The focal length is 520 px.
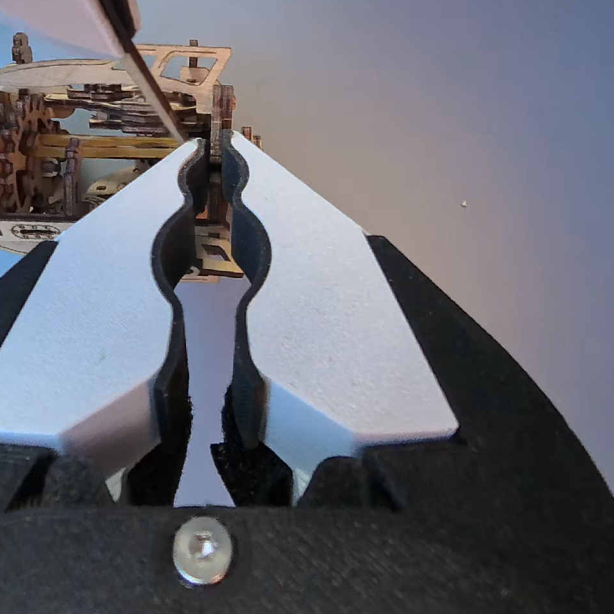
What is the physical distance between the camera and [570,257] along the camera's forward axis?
232 millimetres

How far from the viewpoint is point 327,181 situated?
210mm

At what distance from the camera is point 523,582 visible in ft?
0.20

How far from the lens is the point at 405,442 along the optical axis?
0.07 meters

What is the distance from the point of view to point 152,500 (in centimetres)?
23.4

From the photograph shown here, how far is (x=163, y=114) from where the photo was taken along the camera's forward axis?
0.13 m

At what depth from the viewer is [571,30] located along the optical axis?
0.679ft
